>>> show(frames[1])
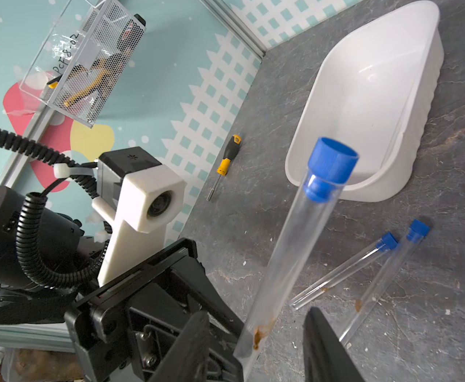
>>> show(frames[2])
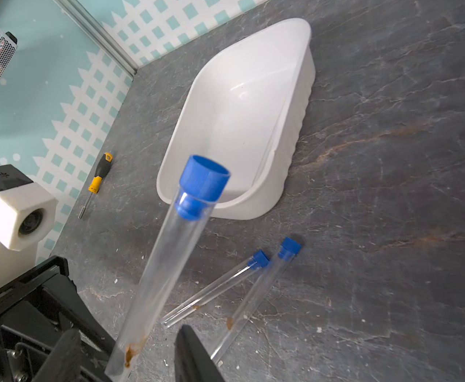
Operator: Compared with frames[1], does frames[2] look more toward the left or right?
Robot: Right
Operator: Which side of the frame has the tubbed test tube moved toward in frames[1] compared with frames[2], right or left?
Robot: Right
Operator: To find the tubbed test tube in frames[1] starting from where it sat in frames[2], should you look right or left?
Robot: Right
